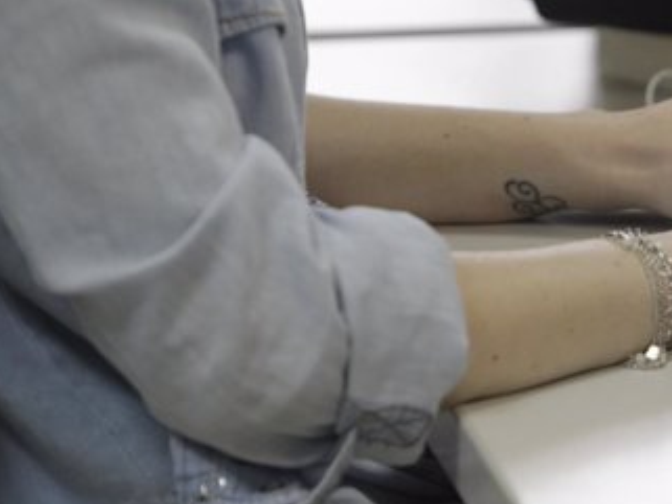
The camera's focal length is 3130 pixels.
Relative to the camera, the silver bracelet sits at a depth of 1.26 m.
